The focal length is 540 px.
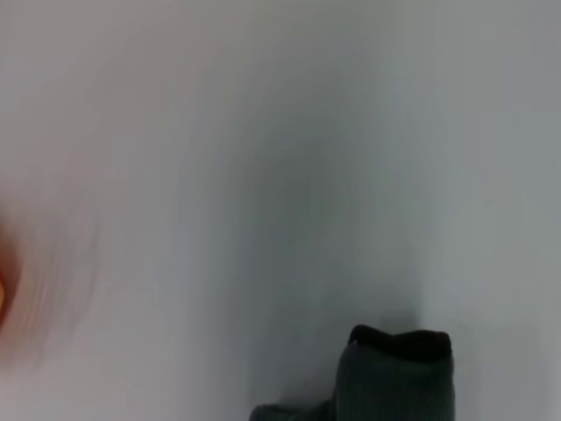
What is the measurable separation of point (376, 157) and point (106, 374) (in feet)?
0.63

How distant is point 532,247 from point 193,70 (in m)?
0.21

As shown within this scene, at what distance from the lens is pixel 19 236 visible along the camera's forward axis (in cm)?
31.0

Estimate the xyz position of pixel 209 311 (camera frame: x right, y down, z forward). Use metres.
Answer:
(-0.032, 0.059, 0.302)

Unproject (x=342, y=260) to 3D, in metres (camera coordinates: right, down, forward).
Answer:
(0.042, 0.031, 0.301)

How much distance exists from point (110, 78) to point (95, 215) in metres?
0.08

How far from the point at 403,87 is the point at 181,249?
154 millimetres

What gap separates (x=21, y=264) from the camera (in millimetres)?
309

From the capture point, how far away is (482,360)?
0.961 ft

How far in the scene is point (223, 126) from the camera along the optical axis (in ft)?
1.02

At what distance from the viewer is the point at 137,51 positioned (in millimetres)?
317

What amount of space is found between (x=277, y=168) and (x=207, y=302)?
8.4cm

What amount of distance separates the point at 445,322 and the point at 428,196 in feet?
0.23

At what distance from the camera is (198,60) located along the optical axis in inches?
12.38

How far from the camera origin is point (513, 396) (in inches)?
11.45

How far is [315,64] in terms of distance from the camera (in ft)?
1.02

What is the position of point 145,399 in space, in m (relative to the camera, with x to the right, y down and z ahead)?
(-0.066, 0.106, 0.299)

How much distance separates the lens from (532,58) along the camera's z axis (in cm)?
30.6
